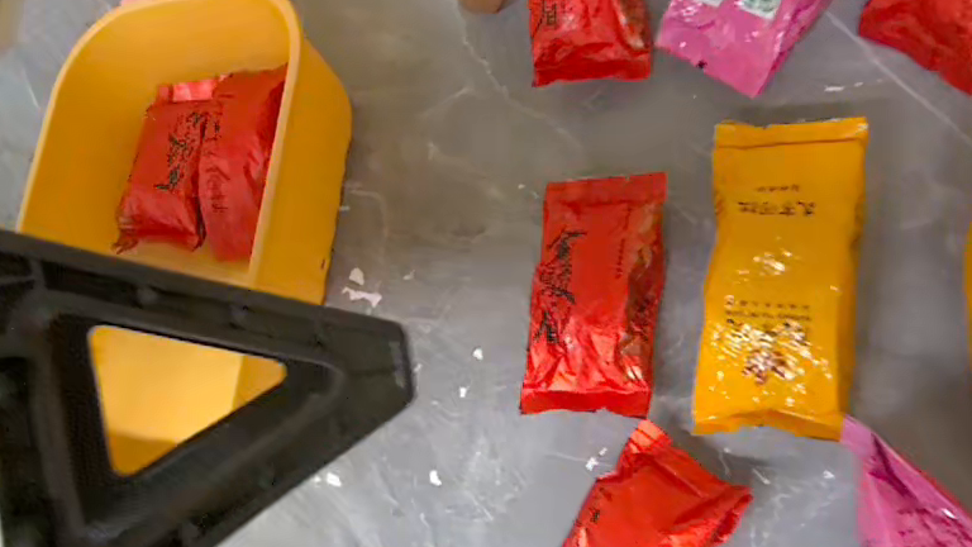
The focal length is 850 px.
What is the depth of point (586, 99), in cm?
39.6
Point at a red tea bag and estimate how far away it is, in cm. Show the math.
Pixel: (601, 252)
Edges: (585, 410), (608, 178)
Span in pixels = sqrt((608 - 585)^2 + (410 - 178)^2) = 233 px
Physical span ≈ 9.5 cm
Depth = focal length * physical span / span in pixels = 850 * 9.5 / 233 = 34.7 cm
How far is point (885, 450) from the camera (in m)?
0.266
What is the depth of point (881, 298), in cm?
32.6
